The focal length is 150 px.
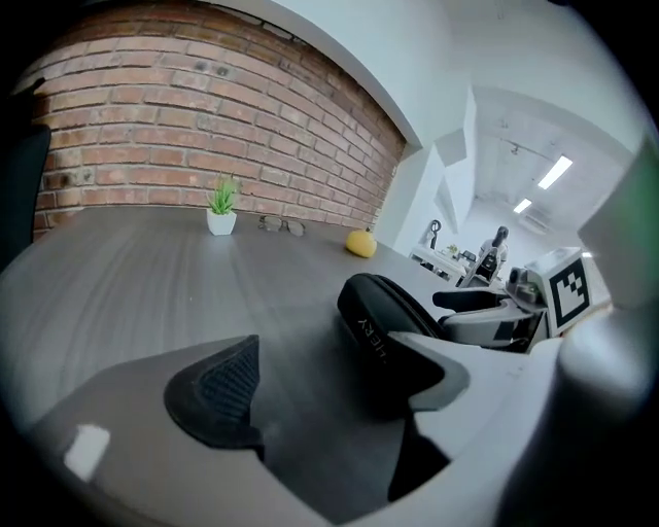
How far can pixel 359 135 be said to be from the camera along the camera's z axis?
63.6 cm

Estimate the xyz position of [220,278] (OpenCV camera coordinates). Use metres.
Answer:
(-0.139, 0.027, 0.187)

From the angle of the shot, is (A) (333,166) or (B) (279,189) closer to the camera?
(B) (279,189)

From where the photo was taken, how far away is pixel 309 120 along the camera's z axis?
18.80 inches

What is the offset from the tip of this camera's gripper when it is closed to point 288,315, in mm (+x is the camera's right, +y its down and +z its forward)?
(-49, 14, 64)

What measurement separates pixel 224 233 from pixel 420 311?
36.0 centimetres

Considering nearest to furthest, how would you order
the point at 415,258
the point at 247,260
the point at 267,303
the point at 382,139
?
1. the point at 267,303
2. the point at 247,260
3. the point at 382,139
4. the point at 415,258

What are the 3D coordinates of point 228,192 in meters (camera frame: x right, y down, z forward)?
(-0.193, -0.132, 0.272)

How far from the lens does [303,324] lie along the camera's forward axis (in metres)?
0.168

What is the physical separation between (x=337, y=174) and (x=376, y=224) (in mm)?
528

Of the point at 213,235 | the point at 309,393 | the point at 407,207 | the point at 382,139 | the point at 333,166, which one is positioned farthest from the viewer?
the point at 407,207

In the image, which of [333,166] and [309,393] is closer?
[309,393]

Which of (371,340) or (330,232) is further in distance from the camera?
(330,232)

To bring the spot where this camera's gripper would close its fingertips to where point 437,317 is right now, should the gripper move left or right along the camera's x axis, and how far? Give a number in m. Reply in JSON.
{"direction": "right", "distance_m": 0.228}

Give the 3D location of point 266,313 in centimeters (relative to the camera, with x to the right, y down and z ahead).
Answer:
(-6.5, 6.3, 16.5)

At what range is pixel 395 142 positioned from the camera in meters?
0.801

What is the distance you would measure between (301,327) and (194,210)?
1.549 feet

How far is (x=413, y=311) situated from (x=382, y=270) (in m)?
0.337

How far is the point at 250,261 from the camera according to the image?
0.811 feet

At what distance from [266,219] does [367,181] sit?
26.38 inches

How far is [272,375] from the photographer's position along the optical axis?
0.349 feet

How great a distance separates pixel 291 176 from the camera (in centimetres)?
56.1

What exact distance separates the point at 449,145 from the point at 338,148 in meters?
0.839

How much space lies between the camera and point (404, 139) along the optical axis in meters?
0.830

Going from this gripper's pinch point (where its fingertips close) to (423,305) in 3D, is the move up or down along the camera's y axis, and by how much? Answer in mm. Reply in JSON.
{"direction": "down", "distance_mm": 52}

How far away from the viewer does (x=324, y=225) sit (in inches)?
27.84

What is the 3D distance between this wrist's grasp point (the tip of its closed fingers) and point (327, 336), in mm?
64
